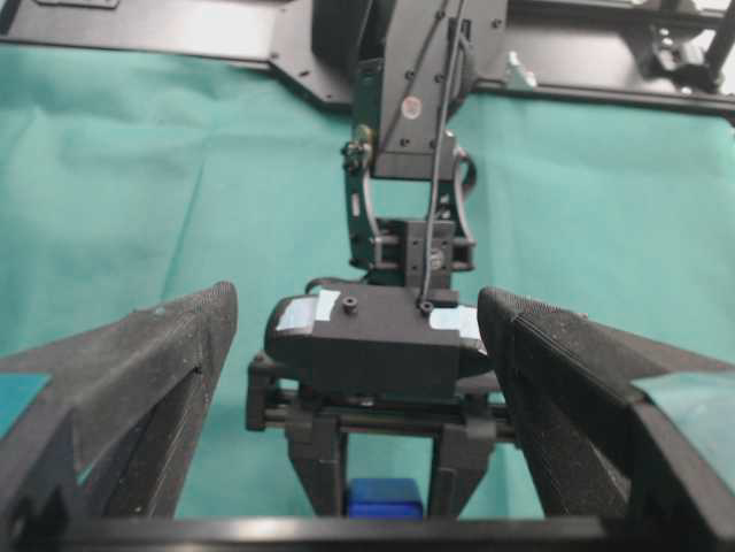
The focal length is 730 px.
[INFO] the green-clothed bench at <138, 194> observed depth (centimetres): 58
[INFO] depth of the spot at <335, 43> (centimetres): 65
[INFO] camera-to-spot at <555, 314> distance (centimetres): 12
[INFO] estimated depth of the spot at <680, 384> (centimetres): 9
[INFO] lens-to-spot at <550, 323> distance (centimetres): 12
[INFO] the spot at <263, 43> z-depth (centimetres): 72
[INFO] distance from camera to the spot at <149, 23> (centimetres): 73
